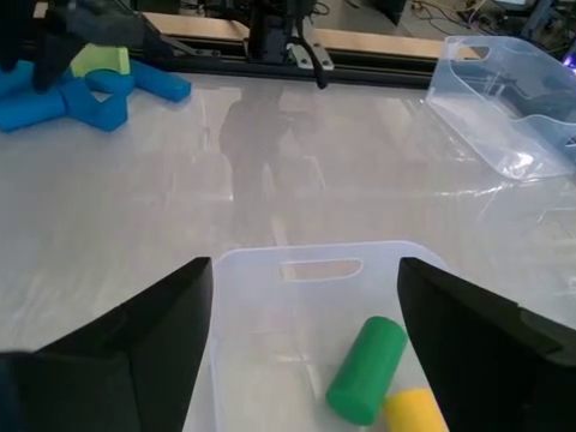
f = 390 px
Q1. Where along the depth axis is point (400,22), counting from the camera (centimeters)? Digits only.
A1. 332.3

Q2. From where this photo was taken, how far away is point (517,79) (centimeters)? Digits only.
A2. 55.7

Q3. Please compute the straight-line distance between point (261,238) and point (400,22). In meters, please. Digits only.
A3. 3.563

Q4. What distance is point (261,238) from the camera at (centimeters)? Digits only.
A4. 32.5

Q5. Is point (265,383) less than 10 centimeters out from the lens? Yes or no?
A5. No.

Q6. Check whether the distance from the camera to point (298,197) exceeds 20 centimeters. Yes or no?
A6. Yes.

